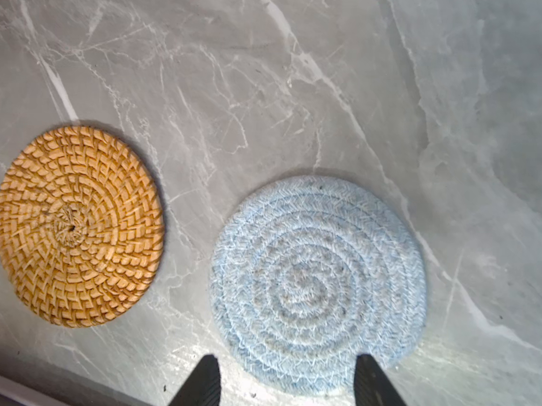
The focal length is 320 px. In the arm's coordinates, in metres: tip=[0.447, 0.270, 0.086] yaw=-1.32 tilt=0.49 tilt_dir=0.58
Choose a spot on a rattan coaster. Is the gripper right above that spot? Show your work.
Rattan coaster: pixel (79, 212)
Spot straight below the gripper: (312, 297)
Error right in the picture ≈ -0.133 m
Error up in the picture ≈ 0.039 m
Picture right, in the arm's axes = (cos(yaw), sin(yaw)) = (cos(-1.32), sin(-1.32)) = (0.248, -0.969)
Picture up, in the arm's axes = (-sin(yaw), cos(yaw)) = (0.969, 0.248)
Move = error right × picture right + error up × picture up = -0.133 × (0.248, -0.969) + 0.039 × (0.969, 0.248) = (0.005, 0.139) m
Target = tip + move = (0.447, 0.270) + (0.005, 0.139) = (0.452, 0.409) m
Distance to move = √(0.005² + 0.139²) = 0.139 m
Lined up (within 0.02 m)? 0.139 ≥ 0.02, so no
